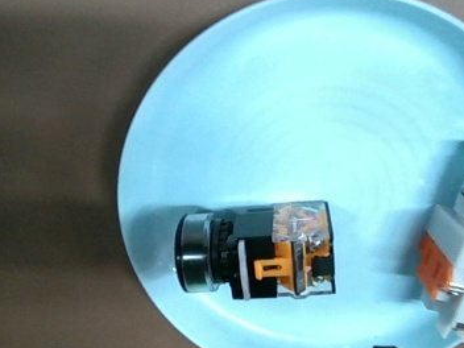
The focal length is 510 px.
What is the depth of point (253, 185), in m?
0.236
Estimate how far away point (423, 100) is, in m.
0.221
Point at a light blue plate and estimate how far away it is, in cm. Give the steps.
Pixel: (359, 100)
Edges: (198, 344), (459, 21)
Span in the image = √((459 − 198)² + (344 − 21)²) = 415 px
Real span ≈ 18.5 cm
Depth = focal length × real span ÷ span in the image = 510 × 18.5 ÷ 415 = 22.7 cm
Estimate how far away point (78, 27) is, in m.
0.216
